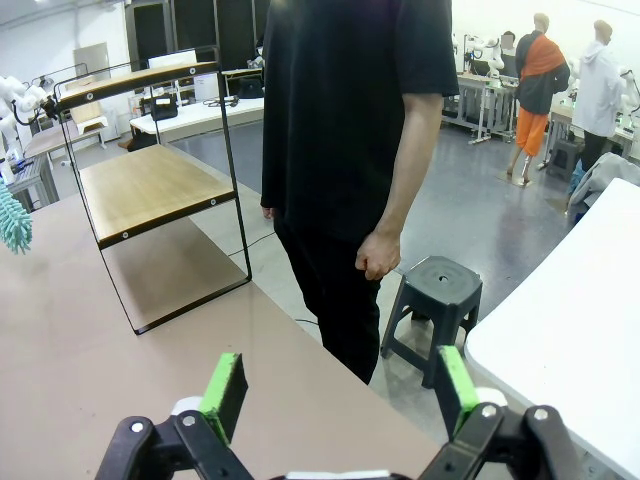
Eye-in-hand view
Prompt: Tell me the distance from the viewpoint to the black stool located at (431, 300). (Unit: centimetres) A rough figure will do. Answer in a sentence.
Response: The range from the camera to the black stool located at (431, 300) is 120 cm.

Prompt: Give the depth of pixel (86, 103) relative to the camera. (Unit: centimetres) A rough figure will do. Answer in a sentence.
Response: From the viewpoint of this photo, pixel (86, 103) is 31 cm away.

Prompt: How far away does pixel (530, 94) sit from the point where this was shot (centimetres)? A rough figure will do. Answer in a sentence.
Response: From where the picture was taken, pixel (530, 94) is about 266 cm away.

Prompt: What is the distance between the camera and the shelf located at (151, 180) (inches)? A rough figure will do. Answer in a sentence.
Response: The distance from the camera to the shelf located at (151, 180) is 22 in.

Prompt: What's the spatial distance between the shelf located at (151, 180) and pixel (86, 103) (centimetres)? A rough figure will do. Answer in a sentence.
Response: Measured point to point, the shelf located at (151, 180) and pixel (86, 103) are 26 cm apart.

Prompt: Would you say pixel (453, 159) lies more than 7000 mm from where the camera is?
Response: no

